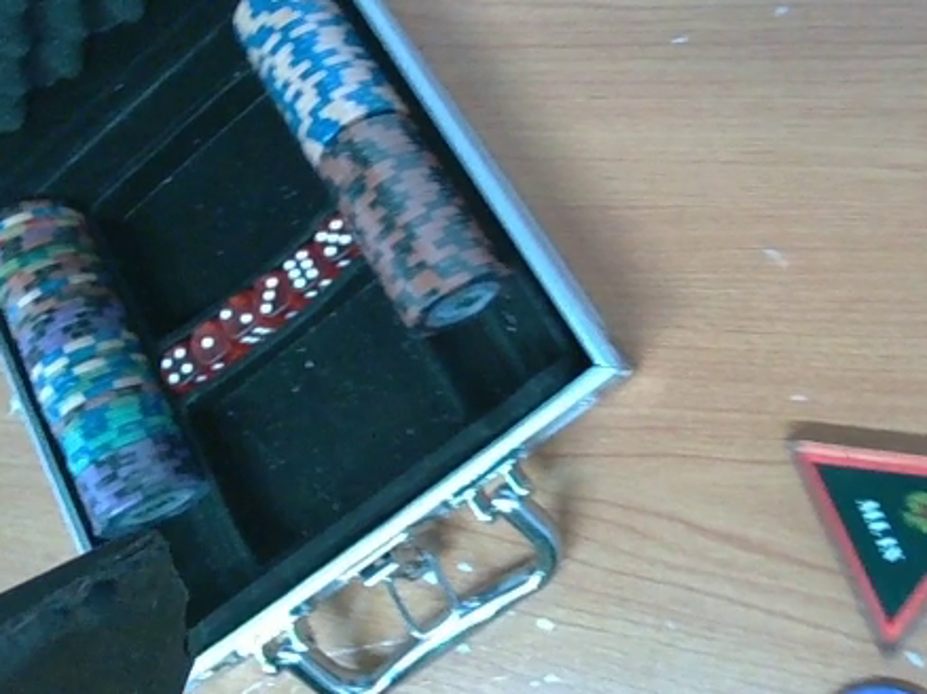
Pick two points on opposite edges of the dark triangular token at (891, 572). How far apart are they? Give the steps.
Actual size: about 5.7 cm
Edges: (883, 644), (907, 452)
Size in pixels = sqrt((907 - 883)^2 + (644 - 452)^2) = 193 px
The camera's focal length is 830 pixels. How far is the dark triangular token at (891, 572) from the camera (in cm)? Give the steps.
Distance = focal length * actual size / size in pixels = 830 * 5.7 / 193 = 24.5 cm
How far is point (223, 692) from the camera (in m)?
0.313
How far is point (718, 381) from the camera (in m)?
0.273
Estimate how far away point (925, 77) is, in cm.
26.5
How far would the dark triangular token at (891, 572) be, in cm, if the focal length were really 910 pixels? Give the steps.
Distance = focal length * actual size / size in pixels = 910 * 5.7 / 193 = 26.9 cm
